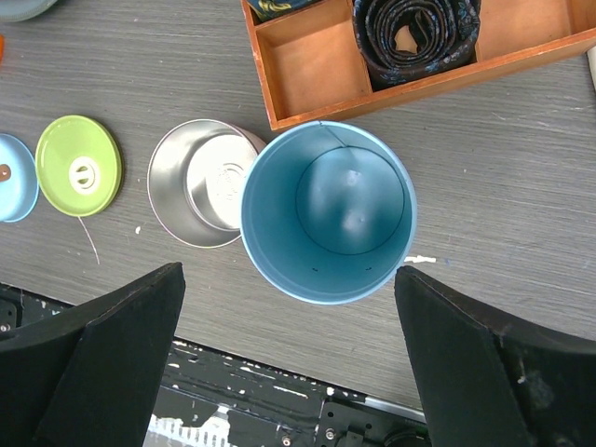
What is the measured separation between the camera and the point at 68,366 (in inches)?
3.00

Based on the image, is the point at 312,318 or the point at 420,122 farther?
the point at 312,318

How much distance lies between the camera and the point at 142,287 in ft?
0.375

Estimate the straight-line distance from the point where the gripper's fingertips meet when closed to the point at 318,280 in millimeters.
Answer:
115

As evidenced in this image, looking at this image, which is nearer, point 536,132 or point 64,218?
point 536,132

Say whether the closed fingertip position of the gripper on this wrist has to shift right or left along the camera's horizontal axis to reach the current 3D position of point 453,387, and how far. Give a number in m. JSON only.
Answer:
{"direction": "right", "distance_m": 0.044}

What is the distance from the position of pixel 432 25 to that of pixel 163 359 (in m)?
0.305

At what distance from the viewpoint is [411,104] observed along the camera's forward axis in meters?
0.334

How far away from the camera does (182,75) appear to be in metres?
0.386

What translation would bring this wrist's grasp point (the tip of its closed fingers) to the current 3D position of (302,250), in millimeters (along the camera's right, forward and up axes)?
(10, 167, -2)

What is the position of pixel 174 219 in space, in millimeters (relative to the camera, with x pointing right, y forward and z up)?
(-115, 355, 8)

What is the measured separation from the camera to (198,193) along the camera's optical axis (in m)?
0.390

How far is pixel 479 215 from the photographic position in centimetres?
33.1

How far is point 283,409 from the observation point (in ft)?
1.323

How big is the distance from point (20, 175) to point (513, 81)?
0.531 metres

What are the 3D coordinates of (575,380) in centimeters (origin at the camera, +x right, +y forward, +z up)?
(4.1, 5.2, -2.2)

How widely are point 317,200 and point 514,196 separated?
0.584 ft

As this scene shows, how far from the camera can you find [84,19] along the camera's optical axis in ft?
1.333

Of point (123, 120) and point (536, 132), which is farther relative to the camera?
point (123, 120)

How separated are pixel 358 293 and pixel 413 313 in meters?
0.091

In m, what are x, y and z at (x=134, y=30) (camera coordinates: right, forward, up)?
(-0.172, 0.393, 0.214)

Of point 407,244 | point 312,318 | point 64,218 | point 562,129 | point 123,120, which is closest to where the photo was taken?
point 407,244

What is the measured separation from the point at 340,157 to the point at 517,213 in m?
0.167

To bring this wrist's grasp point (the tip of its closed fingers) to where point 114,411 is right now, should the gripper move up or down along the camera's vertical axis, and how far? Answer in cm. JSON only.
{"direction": "down", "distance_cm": 3.0}

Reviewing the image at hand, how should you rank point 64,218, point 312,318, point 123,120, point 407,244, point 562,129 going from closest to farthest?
point 407,244 → point 562,129 → point 312,318 → point 123,120 → point 64,218

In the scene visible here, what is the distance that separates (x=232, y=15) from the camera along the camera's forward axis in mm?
365

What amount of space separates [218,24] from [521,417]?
1.330 feet
